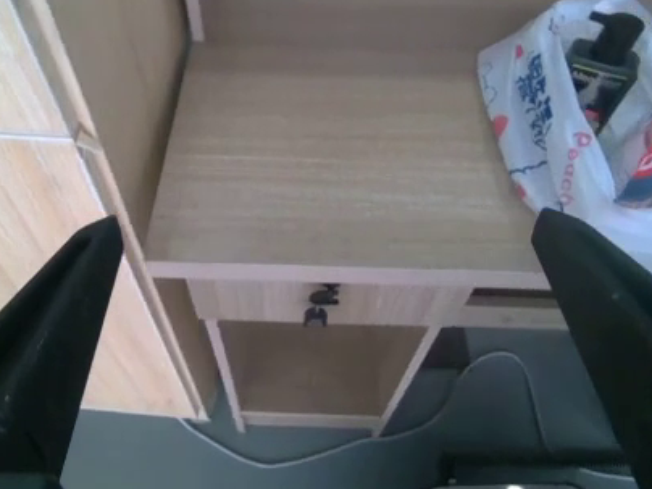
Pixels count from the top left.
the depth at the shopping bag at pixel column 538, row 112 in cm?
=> About 51.1 cm.
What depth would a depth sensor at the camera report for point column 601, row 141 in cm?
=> Somewhere near 58.4 cm.
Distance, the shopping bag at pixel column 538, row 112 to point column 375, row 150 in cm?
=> I get 15.1 cm.
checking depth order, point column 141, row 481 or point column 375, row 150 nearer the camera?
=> Point column 375, row 150, I think.
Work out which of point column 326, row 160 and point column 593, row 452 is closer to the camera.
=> Pretty sure it's point column 326, row 160.
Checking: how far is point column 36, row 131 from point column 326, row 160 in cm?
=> About 26.4 cm apart.
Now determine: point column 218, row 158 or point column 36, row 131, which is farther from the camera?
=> Point column 218, row 158 is the more distant one.
